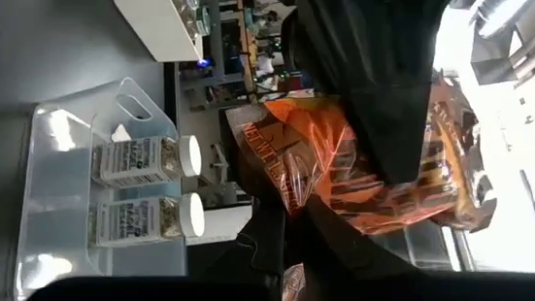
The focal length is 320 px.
Operator: Is the white-lidded spice jar at x=145, y=220's width bigger than 0.78 inches? True or false?
Robot: true
Operator: Along whichever side is longest, how long is the white-lidded spice jar at x=145, y=220 (inches)? No need to be exact.
Robot: 4 inches
